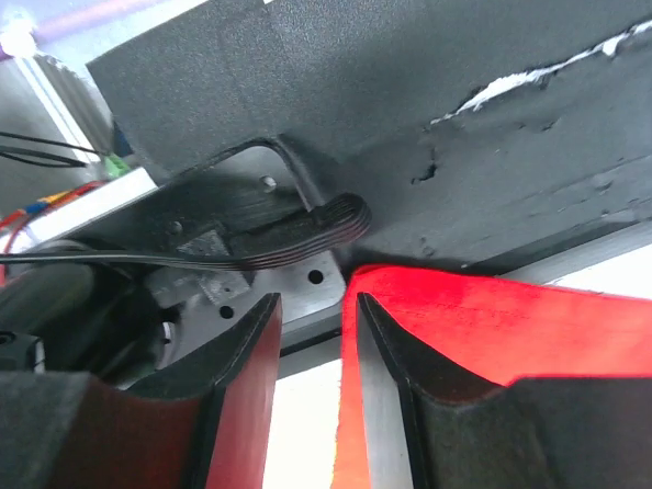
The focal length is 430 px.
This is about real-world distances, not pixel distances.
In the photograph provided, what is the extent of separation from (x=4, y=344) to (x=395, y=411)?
8.3cm

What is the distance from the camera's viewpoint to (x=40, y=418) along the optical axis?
3.2 centimetres

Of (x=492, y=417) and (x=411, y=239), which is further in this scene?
(x=411, y=239)

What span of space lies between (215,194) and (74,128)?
56mm

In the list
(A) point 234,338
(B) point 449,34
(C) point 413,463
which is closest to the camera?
(C) point 413,463

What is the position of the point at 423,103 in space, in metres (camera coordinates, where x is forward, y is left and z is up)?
(0.144, -0.032, 0.047)

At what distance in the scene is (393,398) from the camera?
7.3 cm

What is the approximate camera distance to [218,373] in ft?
0.26

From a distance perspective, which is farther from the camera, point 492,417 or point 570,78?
point 570,78

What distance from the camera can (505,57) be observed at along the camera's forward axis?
137 mm

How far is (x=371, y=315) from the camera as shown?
0.12 metres

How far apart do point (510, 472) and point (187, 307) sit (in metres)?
0.16

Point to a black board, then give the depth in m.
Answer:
(430, 140), 0.149 m

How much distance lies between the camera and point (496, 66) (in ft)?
0.45

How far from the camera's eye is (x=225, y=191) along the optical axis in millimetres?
158

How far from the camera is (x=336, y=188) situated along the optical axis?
158 millimetres

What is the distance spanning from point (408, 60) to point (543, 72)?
44 millimetres

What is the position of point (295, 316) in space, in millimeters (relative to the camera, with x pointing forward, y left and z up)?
(179, 13, -30)
